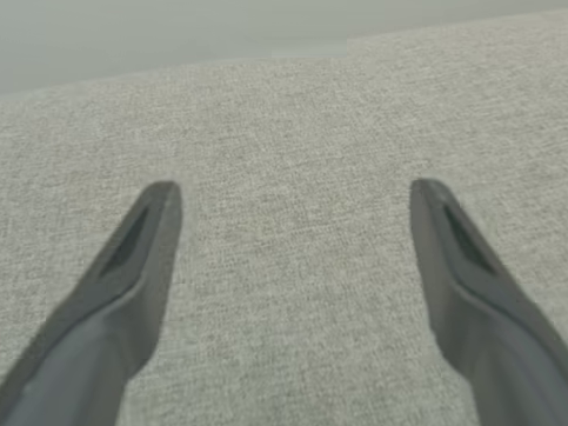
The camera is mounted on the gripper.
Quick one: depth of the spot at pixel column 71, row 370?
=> 3 inches
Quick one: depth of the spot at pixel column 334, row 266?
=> 7 inches
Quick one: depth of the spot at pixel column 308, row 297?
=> 7 inches
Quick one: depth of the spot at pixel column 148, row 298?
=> 3 inches
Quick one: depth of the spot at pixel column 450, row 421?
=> 5 inches
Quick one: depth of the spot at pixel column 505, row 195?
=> 8 inches
